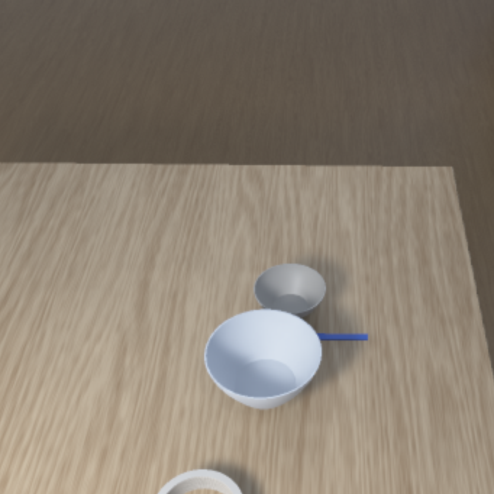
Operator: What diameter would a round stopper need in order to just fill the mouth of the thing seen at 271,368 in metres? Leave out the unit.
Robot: 0.128
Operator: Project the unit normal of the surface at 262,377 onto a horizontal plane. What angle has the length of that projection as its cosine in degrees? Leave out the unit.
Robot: 90
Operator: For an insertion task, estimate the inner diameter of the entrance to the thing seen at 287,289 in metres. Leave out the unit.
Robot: 0.089
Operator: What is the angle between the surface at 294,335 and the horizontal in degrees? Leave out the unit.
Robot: 64
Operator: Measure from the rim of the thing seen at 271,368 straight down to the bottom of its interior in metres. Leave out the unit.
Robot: 0.056
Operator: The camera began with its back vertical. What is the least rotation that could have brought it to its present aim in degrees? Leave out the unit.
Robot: 41
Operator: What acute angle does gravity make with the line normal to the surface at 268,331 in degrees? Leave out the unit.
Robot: 63
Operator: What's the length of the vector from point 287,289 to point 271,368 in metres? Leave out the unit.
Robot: 0.131
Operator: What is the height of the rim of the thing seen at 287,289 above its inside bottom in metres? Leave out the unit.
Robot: 0.034
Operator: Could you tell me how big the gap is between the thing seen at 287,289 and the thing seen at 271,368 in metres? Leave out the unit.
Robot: 0.022
